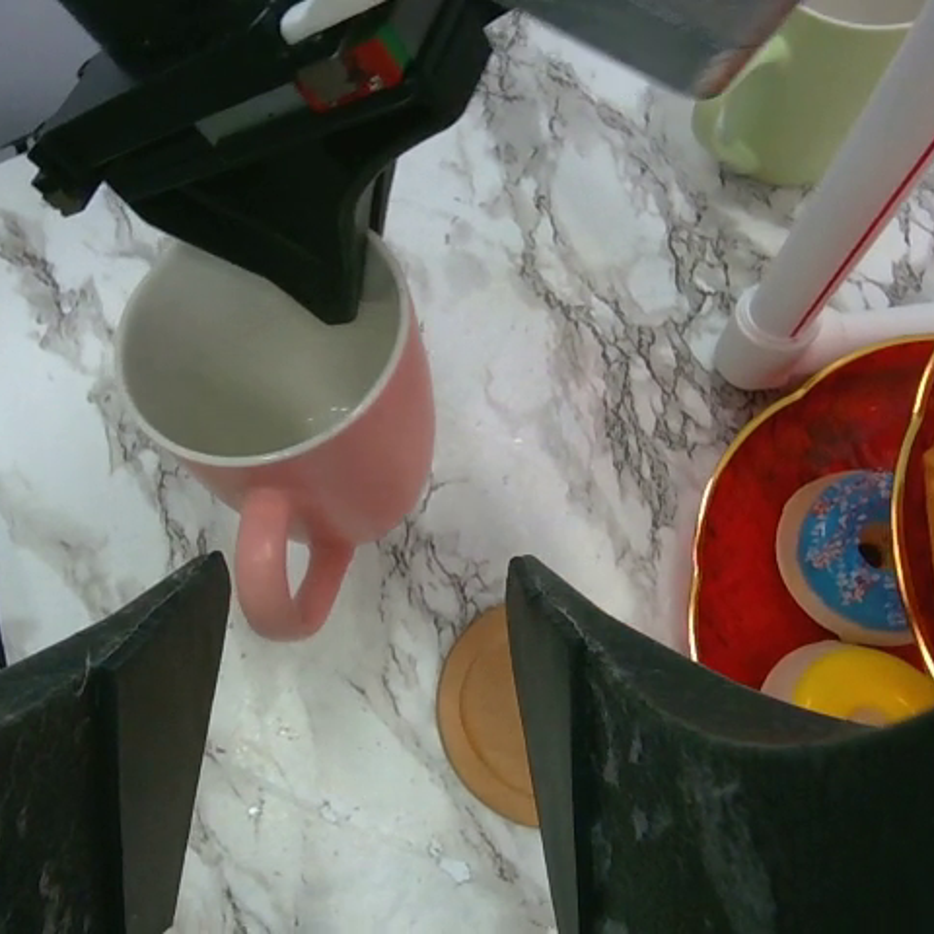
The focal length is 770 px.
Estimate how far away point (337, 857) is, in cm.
30.1
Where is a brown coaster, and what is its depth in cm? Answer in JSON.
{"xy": [479, 718], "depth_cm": 30.8}
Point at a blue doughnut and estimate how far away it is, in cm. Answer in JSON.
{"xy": [861, 592], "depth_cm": 28.0}
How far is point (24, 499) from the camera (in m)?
0.37
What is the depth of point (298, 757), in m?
0.32
